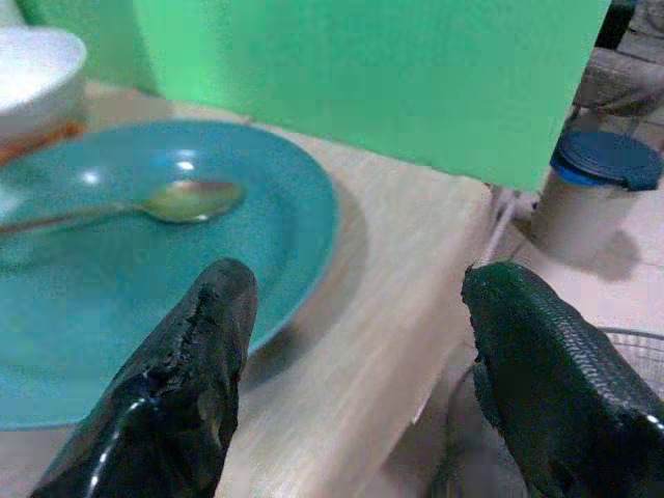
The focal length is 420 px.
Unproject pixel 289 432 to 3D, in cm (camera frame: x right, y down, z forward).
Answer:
(-1.8, 8.0, 18.1)

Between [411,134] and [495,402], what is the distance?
241 millimetres

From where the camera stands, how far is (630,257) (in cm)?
108.4

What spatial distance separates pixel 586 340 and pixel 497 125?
0.228 meters

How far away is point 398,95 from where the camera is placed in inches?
11.25

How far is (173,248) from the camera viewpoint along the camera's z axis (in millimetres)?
251

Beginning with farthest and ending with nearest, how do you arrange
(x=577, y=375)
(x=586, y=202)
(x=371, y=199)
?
(x=586, y=202) > (x=371, y=199) > (x=577, y=375)

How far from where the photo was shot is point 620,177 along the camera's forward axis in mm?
909

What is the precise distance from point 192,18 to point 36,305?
24.4cm

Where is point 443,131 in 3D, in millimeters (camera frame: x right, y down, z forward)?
(76, -78, 286)

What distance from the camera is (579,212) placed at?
3.252 ft

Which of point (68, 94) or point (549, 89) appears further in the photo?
point (68, 94)

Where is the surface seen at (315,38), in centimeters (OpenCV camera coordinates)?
(-1.1, -14.2, 29.0)

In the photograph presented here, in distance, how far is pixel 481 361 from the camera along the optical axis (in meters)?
0.095

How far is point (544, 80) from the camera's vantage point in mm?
236

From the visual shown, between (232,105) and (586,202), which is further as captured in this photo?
(586,202)

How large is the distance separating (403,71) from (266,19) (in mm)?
108

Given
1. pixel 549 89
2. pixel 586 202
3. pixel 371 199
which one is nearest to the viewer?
pixel 549 89

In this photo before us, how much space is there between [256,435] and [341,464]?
38mm

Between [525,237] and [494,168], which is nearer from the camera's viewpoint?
[494,168]

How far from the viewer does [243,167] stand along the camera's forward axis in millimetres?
284

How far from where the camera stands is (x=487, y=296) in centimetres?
9.1

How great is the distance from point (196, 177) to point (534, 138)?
0.723ft
